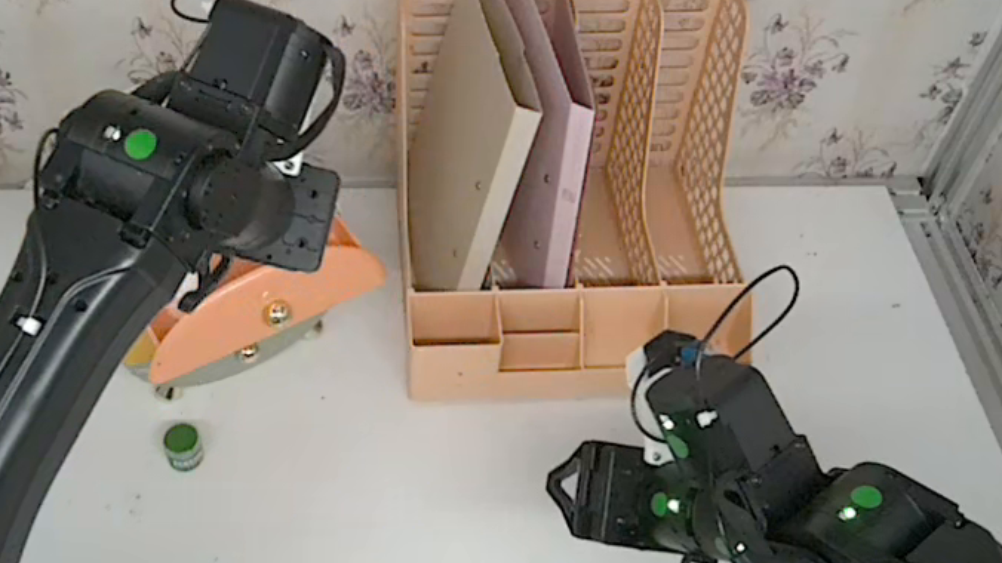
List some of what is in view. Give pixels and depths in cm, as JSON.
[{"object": "pink paper folder", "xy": [538, 248], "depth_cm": 102.0}, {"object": "beige cardboard folder", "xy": [457, 190], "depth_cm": 105.0}]
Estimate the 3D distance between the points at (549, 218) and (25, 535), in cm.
59.8
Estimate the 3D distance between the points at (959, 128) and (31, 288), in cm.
109.2
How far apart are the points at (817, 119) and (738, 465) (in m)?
0.742
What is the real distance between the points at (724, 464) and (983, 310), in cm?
73.6
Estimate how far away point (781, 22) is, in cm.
113.0
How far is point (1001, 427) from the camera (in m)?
1.045
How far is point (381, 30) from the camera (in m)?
1.122
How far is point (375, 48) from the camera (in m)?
1.145
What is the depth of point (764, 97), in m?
1.194
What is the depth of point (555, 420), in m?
1.016
